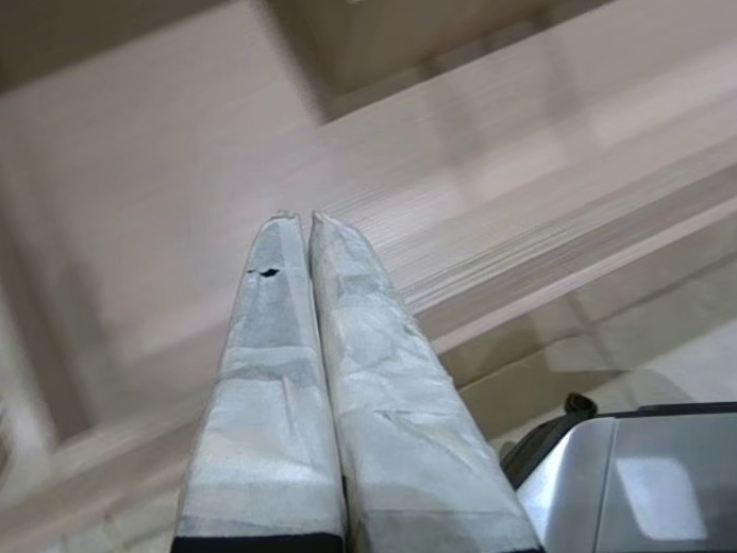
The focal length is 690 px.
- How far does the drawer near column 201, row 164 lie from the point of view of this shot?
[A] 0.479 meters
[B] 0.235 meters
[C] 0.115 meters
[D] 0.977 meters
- A
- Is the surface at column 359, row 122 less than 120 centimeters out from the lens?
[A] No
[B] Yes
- B
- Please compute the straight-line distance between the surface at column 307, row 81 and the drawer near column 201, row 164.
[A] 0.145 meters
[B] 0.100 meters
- B
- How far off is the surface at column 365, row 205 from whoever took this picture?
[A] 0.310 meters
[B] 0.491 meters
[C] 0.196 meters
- B
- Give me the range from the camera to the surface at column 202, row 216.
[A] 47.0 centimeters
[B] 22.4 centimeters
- A
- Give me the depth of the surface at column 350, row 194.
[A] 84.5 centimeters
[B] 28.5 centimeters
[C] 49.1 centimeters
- C
